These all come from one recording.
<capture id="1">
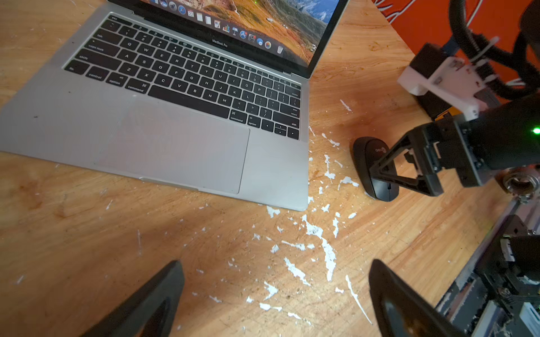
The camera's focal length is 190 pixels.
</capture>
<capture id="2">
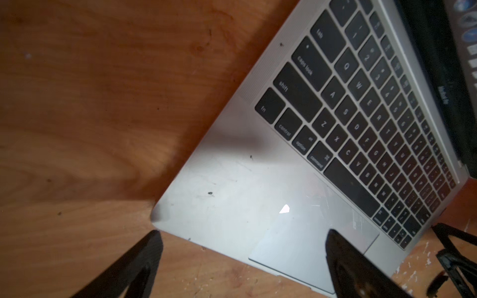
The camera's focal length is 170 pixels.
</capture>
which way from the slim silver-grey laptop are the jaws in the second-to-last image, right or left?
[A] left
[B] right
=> B
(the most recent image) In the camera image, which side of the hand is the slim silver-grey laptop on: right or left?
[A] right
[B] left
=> A
